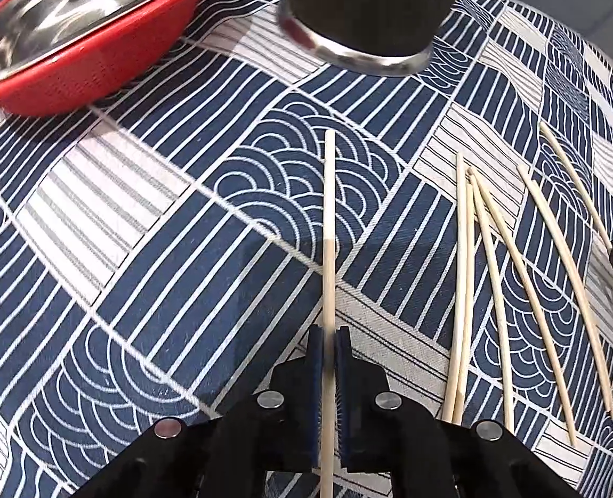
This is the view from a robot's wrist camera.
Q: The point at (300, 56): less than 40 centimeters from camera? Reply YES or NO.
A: YES
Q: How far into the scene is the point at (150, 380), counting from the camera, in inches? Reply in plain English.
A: The point at (150, 380) appears at a camera distance of 4.5 inches.
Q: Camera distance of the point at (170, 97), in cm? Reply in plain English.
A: Seen from the camera, the point at (170, 97) lies at a depth of 15.5 centimeters.
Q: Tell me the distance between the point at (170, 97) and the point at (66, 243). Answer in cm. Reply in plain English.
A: The point at (170, 97) and the point at (66, 243) sit about 9.3 centimeters from each other.
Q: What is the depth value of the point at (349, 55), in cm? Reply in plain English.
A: From where the picture was taken, the point at (349, 55) is about 17.7 centimeters away.
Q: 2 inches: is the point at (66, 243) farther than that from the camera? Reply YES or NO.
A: YES
